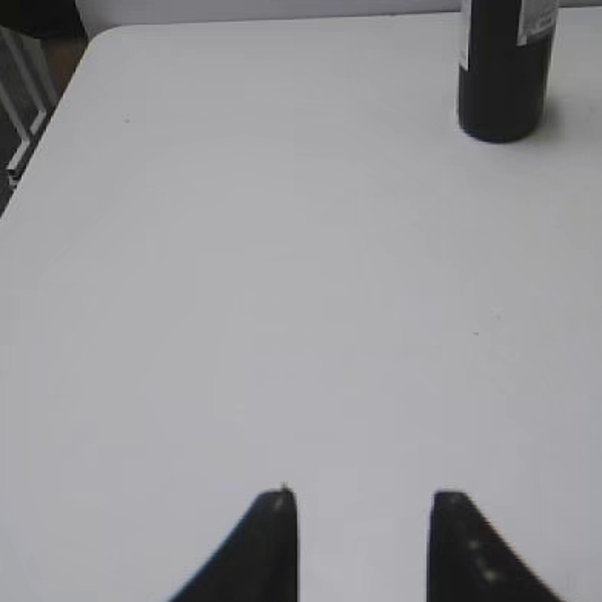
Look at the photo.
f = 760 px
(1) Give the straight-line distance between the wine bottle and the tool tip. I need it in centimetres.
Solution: 43.2 centimeters
